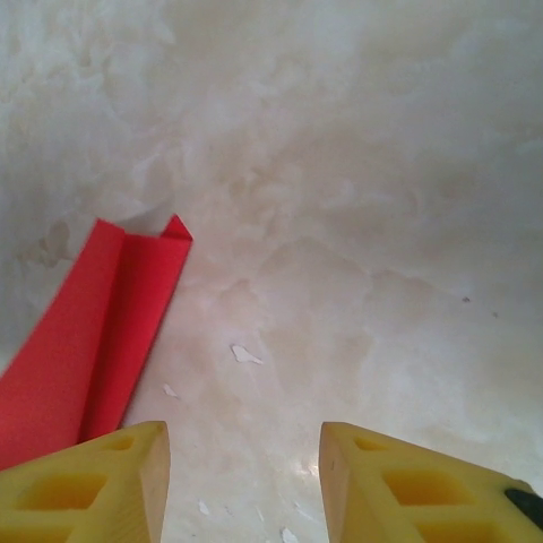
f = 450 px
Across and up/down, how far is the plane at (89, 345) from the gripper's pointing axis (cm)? left: 6.7, down: 4.0
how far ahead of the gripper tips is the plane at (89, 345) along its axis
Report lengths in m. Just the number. 0.094
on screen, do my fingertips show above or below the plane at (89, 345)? below
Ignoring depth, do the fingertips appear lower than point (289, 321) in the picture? yes
